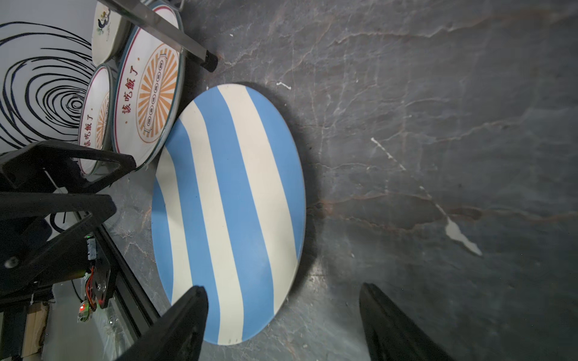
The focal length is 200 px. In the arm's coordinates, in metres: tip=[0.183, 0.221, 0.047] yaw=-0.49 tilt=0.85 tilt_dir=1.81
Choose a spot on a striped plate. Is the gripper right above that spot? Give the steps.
Striped plate: pixel (229, 194)
Where the gripper would land: (317, 273)
Error right in the image ≈ -0.073 m
Error up in the image ≈ 0.048 m
Image right, in the arm's axes = (cos(yaw), sin(yaw)) = (cos(-0.49), sin(-0.49)) = (0.882, -0.471)
Image up, in the arm's axes = (-sin(yaw), cos(yaw)) = (0.471, 0.882)
Move = error right * image right + error up * image up = -0.073 * (0.882, -0.471) + 0.048 * (0.471, 0.882) = (-0.042, 0.077) m
Goal = tip + move = (0.183, 0.221) + (-0.042, 0.077) = (0.141, 0.298) m
Distance to move = sqrt((-0.042)^2 + 0.077^2) = 0.088 m
Lined up (within 0.02 m)? 0.088 >= 0.02, so no
